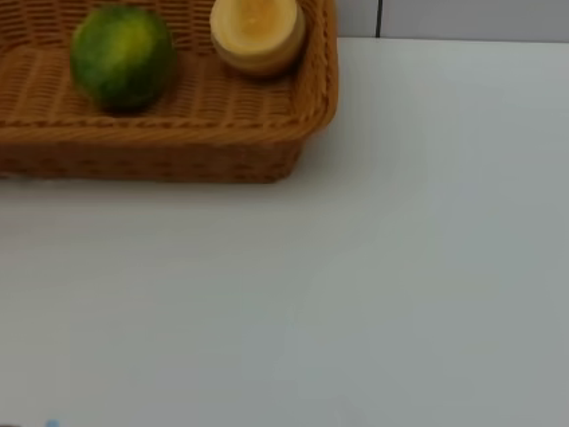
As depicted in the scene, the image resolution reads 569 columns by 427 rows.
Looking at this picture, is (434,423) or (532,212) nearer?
(434,423)

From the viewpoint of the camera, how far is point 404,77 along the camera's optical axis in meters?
0.620

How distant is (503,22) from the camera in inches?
25.13

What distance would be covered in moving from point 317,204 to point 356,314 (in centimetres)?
9.3

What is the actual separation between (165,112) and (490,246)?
0.249m

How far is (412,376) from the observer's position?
42.8cm

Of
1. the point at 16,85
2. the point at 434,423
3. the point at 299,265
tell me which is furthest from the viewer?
the point at 16,85

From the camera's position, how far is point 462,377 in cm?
42.7

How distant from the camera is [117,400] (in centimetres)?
42.4

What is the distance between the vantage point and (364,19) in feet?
2.128

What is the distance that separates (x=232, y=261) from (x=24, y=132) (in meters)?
0.140

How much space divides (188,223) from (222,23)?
0.502 ft

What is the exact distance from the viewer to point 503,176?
538 millimetres

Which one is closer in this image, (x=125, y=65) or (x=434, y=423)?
(x=434, y=423)

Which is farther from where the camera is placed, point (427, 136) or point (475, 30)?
point (475, 30)

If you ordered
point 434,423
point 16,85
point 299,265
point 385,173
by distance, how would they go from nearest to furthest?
point 434,423
point 299,265
point 385,173
point 16,85

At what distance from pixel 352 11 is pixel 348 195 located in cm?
18.7

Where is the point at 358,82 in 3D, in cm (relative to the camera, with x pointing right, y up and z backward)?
(5.7, 9.9, -61.7)

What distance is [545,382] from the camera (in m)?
0.423

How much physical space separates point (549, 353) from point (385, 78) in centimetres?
26.5

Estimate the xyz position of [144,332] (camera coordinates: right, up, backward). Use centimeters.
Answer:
(-7.8, -6.6, -45.4)

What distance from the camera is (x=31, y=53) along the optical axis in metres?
0.640

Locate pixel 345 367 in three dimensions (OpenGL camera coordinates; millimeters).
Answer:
(33, -83, -433)
